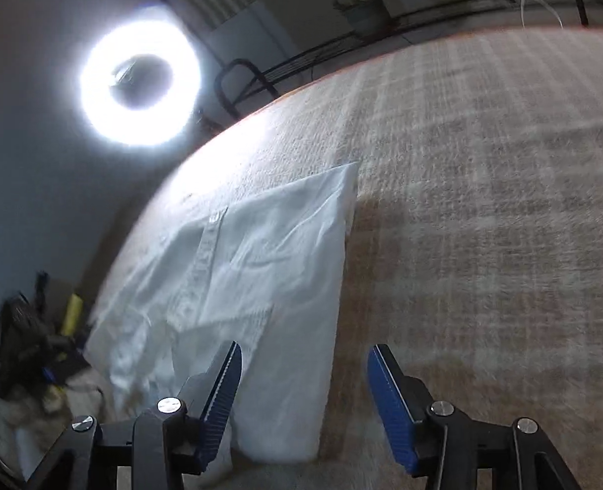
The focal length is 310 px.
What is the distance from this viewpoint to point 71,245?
6.843 ft

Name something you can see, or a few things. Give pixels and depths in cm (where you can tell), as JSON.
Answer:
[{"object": "grey wall", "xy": [0, 97]}, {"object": "black metal rack", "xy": [298, 67]}, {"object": "bright ring light", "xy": [141, 77]}, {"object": "potted plant", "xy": [365, 15], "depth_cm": 78.8}]

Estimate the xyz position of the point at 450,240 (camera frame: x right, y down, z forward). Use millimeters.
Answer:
(87, -4, 167)

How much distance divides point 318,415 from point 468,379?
0.07 metres

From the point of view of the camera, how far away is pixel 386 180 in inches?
8.98

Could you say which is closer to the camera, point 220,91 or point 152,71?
point 152,71

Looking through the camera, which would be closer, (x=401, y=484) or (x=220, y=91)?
(x=401, y=484)

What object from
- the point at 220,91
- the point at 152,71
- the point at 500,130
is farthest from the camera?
the point at 220,91

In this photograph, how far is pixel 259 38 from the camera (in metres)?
1.33

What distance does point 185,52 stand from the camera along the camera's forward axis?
560 mm

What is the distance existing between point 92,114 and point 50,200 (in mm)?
2055

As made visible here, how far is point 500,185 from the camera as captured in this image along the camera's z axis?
165mm

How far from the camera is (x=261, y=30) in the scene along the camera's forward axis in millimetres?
1295

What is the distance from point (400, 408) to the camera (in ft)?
0.25

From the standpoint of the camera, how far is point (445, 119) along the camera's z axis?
22.8 cm

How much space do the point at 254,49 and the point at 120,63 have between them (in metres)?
1.10

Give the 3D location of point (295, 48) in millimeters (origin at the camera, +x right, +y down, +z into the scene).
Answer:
(-30, -1002, 1348)

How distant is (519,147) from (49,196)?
2786mm
